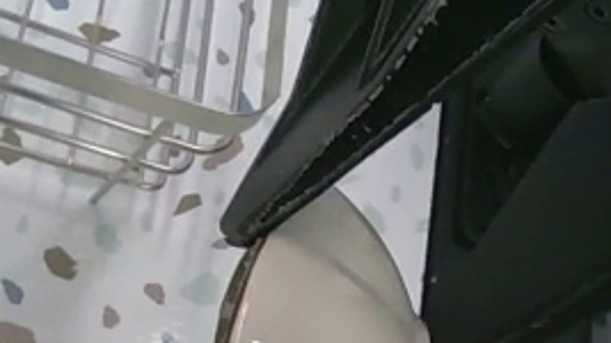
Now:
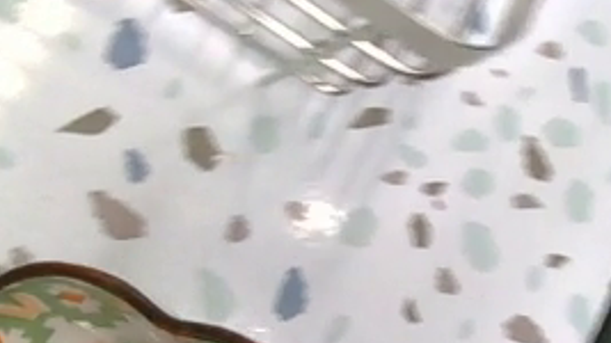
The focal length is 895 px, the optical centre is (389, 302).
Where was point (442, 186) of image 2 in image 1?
hidden
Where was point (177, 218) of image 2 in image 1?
[58, 322]
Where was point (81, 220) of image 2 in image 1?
out of view
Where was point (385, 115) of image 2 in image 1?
[199, 198]
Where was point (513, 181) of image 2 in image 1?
hidden
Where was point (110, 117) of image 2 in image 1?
out of view
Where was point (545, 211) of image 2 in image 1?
hidden
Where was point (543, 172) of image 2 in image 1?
hidden
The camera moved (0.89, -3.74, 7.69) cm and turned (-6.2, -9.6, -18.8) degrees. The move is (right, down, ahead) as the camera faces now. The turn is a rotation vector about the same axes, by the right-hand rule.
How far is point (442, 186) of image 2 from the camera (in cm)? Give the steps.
Match in image 1: hidden, so can't triangulate
Depth by eye ≈ 35.8 cm
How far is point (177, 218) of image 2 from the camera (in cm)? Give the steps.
Match in image 1: (58, 322)
Lens distortion: small
Without the rotation = (58, 322) rotated by (6.2, 9.6, 18.8) degrees = (241, 147)
Disparity in y = 147 - 218 = -71 px
Pixels from centre = 147 - 302 = -155 px
Depth = (focal length * move down - pixels from centre * move ahead) / disparity = (895 * (-3.74) - (-155) * 7.69) / (-71) = (-3347.3 - (-1191.95)) / (-71) = -2155.35 / (-71) = 30.4 cm
